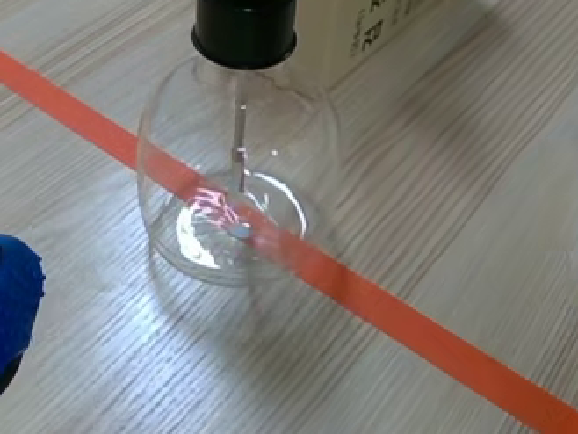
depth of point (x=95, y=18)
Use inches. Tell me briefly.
The distance between the lens and point (x=95, y=18) is 17.9 inches.
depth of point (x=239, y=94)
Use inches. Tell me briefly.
The distance between the lens and point (x=239, y=94) is 10.5 inches.
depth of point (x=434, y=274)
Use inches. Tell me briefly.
The distance between the lens and point (x=434, y=274) is 13.5 inches.
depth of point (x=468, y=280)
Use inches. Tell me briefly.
The distance between the lens and point (x=468, y=280) is 13.4 inches.
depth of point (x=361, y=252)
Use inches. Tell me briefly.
The distance between the lens and point (x=361, y=252) is 13.7 inches.
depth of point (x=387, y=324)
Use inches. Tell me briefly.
The distance between the lens and point (x=387, y=324) is 12.7 inches.
